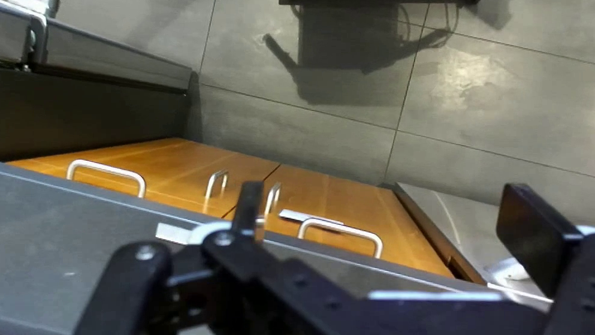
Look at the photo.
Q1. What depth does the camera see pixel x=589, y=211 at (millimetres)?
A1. roughly 1199 millimetres

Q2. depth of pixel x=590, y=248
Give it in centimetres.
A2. roughly 11 centimetres

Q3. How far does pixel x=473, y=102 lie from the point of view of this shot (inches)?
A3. roughly 47 inches

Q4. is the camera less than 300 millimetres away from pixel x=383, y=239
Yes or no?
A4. no

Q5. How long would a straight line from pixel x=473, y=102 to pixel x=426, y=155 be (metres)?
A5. roughly 0.19 metres

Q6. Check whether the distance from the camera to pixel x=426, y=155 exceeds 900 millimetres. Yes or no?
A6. yes

